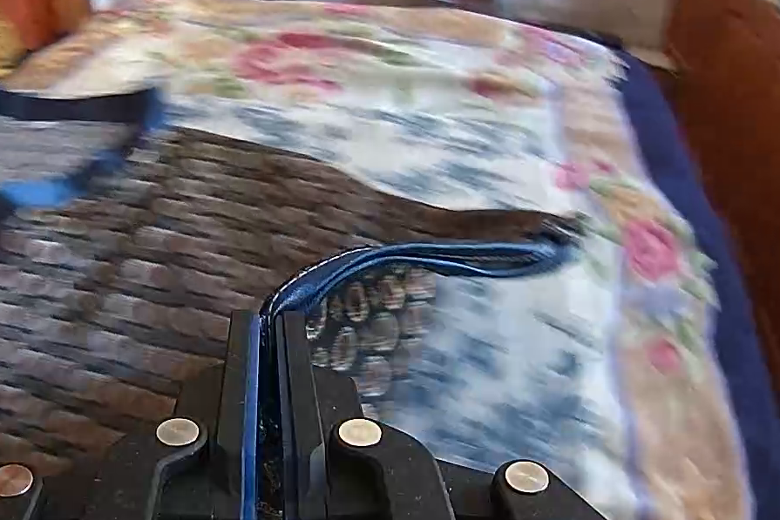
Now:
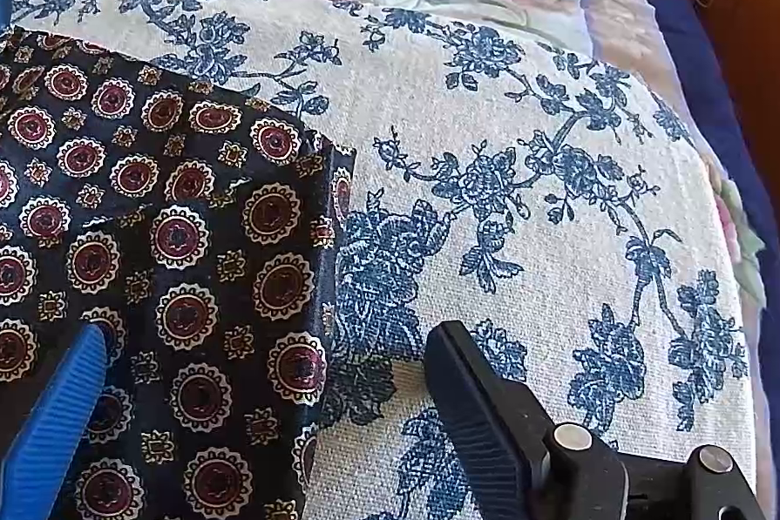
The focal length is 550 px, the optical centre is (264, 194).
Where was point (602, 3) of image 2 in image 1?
[571, 94]
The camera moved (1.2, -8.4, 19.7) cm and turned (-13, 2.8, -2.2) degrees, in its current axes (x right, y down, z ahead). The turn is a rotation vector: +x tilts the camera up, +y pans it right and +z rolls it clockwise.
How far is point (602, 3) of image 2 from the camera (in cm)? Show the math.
Match in image 1: (571, 94)
Lens distortion: too large to triangulate
Depth ≈ 78.4 cm
